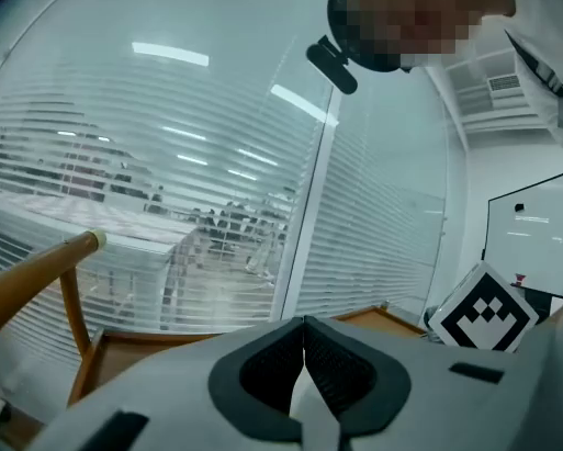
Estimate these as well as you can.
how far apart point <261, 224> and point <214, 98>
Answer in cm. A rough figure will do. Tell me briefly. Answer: The 3D distance between point <261, 224> and point <214, 98> comes to 29 centimeters.
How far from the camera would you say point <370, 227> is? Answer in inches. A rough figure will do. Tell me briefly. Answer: The z-distance from the camera to point <370, 227> is 20 inches.
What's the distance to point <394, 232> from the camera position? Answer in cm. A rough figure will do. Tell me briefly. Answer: The depth of point <394, 232> is 57 centimeters.
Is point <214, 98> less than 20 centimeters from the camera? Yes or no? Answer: no
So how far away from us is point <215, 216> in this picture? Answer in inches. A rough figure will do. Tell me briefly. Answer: From where the picture was taken, point <215, 216> is about 13 inches away.
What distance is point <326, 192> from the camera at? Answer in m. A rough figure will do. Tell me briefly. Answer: Along the camera's viewing axis, point <326, 192> is 0.42 meters out.
